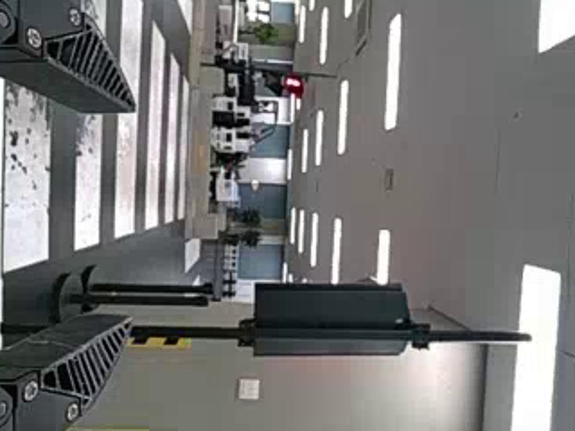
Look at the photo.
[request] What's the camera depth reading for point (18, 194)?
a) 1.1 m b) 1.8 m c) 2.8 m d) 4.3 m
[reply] b
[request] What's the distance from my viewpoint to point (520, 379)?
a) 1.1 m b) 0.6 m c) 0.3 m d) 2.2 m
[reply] d
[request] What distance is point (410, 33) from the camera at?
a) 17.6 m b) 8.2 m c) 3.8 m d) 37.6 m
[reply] c
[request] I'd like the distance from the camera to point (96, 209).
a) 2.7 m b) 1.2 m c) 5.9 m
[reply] a
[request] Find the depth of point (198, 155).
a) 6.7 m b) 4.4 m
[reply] a
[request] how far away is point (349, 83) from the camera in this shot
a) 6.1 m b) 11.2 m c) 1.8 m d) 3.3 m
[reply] a
